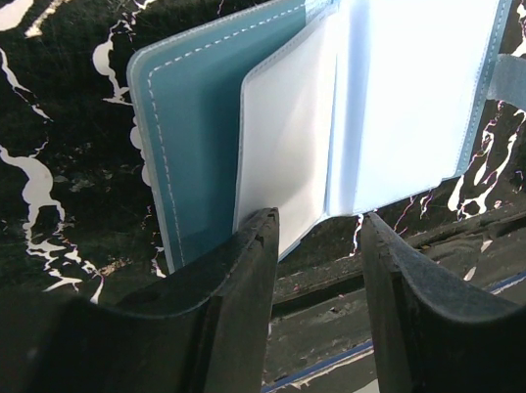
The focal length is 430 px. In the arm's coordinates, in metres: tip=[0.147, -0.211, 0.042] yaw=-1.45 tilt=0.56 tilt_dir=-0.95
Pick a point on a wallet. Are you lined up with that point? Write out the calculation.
Wallet: at (310, 101)
Where the gripper would land: (294, 189)
Error right in the picture ~ 0.010 m
Error up in the picture ~ 0.034 m
Picture right, in the arm's axes = (cos(yaw), sin(yaw)) = (cos(-1.45), sin(-1.45)) = (0.121, -0.993)
Picture up, in the arm's axes = (-sin(yaw), cos(yaw)) = (0.993, 0.121)
Move = error right * picture right + error up * picture up = 0.010 * (0.121, -0.993) + 0.034 * (0.993, 0.121) = (0.035, -0.006) m
New position = tip + move = (0.147, -0.211) + (0.035, -0.006) = (0.182, -0.217) m
Distance to move = sqrt(0.035**2 + (-0.006)**2) = 0.036 m
Lined up (within 0.02 m)? 0.036 >= 0.02, so no
